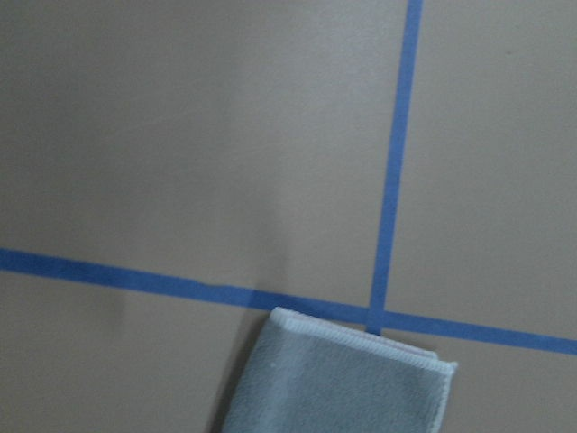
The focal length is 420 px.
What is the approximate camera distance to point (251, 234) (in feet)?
0.727

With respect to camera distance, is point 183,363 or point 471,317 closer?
point 183,363

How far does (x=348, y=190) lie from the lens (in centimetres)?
23.8

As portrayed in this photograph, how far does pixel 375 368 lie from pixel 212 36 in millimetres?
200

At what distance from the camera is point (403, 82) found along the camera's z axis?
0.251 meters

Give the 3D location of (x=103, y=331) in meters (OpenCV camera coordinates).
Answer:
(-0.088, 0.054, 0.200)

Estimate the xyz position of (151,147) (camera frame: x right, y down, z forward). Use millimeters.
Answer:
(-68, -35, 209)

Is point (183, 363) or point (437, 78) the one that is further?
point (437, 78)

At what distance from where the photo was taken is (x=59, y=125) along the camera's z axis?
0.197 m

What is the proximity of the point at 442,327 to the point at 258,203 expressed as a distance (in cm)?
13.5

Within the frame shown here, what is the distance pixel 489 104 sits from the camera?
0.881ft

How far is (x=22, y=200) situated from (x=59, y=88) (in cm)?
5.5

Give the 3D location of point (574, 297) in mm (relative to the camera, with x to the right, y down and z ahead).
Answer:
(194, 54, 283)

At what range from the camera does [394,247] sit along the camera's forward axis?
0.805ft

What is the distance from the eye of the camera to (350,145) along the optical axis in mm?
240

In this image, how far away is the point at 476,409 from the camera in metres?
0.258

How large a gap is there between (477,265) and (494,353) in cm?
5.6

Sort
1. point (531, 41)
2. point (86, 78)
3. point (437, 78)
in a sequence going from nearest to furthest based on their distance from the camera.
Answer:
point (86, 78)
point (437, 78)
point (531, 41)

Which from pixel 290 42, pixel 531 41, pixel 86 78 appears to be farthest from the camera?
pixel 531 41

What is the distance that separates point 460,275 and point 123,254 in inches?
7.64

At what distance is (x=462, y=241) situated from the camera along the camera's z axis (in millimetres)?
259

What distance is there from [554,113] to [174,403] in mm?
299

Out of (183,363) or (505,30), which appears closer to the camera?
(183,363)
